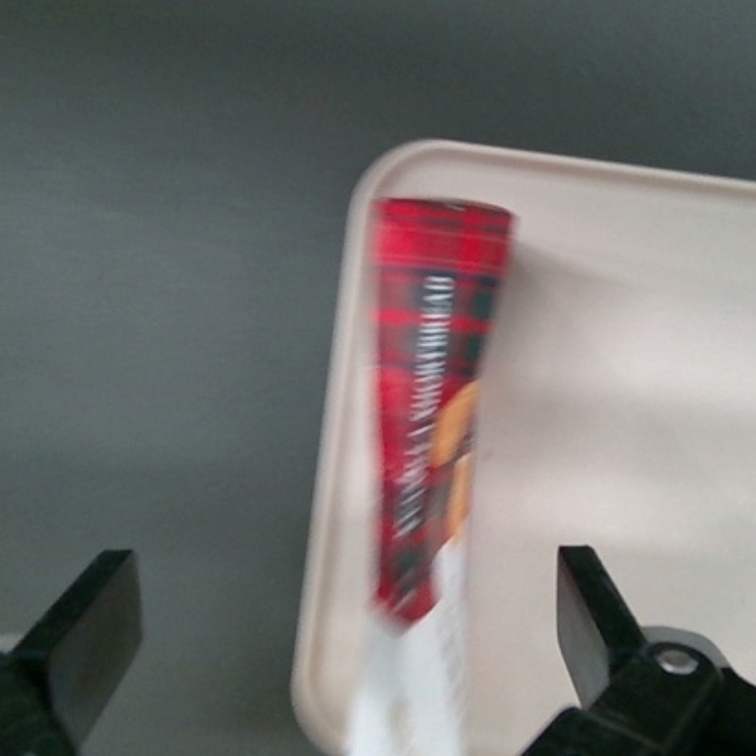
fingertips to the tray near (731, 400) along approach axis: 0.147 meters
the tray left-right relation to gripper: right
